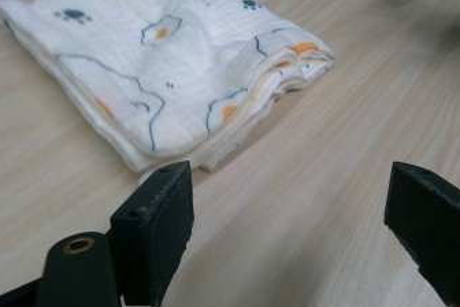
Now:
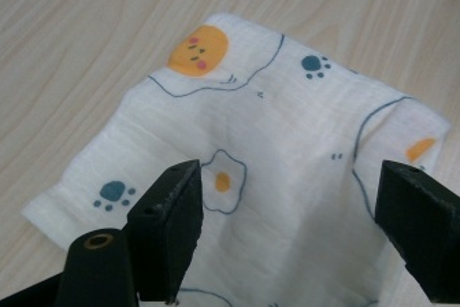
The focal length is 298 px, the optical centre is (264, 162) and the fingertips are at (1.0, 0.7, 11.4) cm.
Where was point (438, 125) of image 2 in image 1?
[322, 42]
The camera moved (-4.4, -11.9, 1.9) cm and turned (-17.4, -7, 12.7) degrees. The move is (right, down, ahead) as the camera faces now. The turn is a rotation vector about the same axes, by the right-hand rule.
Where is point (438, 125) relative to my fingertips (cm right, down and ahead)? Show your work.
Same point in image 1: (322, 42)
Lens distortion: small
Without the rotation = (322, 42) rotated by (17.4, 7, -12.7) degrees = (331, -106)
Shift in y = -106 - 125 = -231 px
Pixels from centre = -106 - 162 = -268 px
Depth = (focal length * move down - pixels from centre * move ahead) / shift = (298 * (-11.9) - (-268) * 1.9) / (-231) = (-3546.2 - (-509.2)) / (-231) = -3037 / (-231) = 13.1 cm
Right of the camera = (x - centre x) * depth / focal length = (438 - 264) * 13.1 / 298 = 7.6 cm
Down from the camera = (y - centre y) * depth / focal length = (125 - 162) * 13.1 / 298 = -1.6 cm
From the fingertips = (right, down, depth) - fingertips = (7.6, -1.6, 13.1) - (1.0, 0.7, 11.4) = (6.6, -2.3, 1.7) cm
If I closed now, would that point be between the fingertips? no
